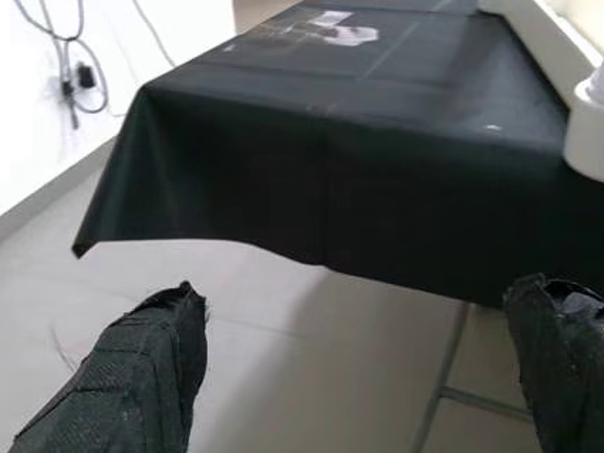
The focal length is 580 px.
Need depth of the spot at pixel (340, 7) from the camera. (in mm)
661 mm
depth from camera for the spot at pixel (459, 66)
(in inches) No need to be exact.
18 in
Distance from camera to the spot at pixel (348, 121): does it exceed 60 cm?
no
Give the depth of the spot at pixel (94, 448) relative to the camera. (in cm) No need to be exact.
6 cm
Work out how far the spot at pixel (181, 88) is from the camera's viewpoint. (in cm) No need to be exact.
45 cm
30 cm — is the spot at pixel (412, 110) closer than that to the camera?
no
